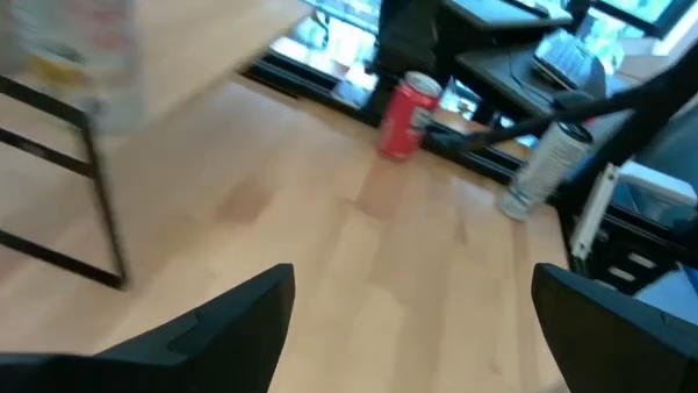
Say the depth of the red can. Answer in a sentence. It's about 51.5 centimetres away.
sideways offset the red can vs gripper
Tell me briefly. About 4.2 centimetres right.
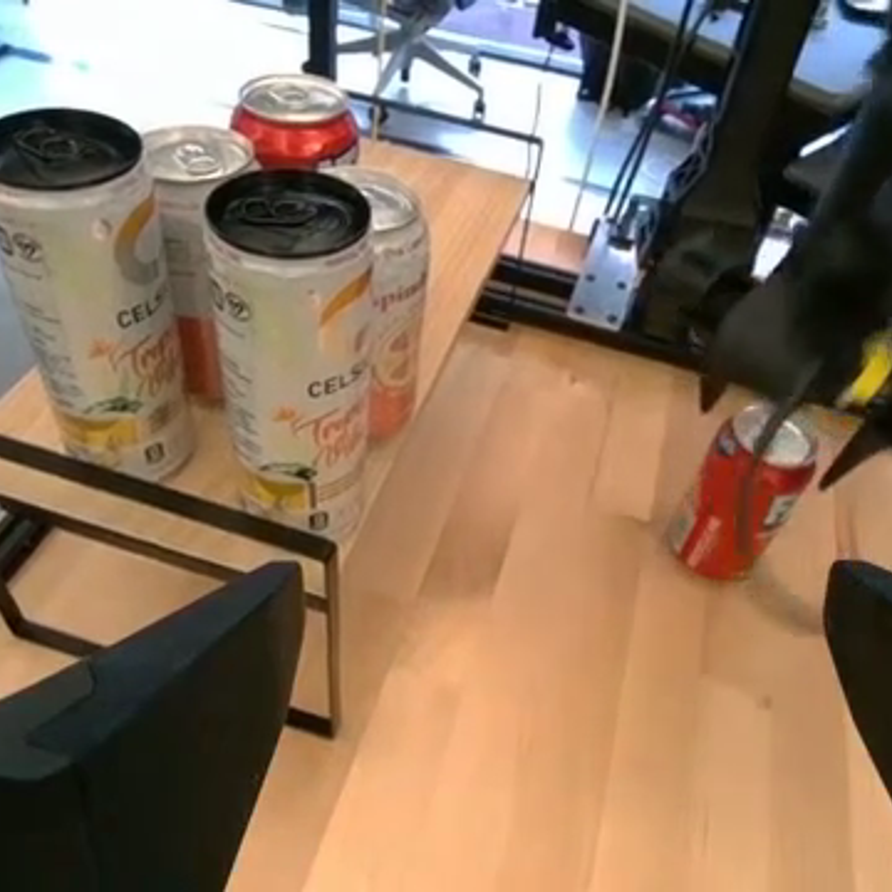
Say the depth of the silver can at pixel (402,239). Answer in a sentence. It's about 33.6 centimetres away.
sideways offset the red can at pixel (704,531) vs gripper
Tell me briefly. About 13.6 centimetres right.
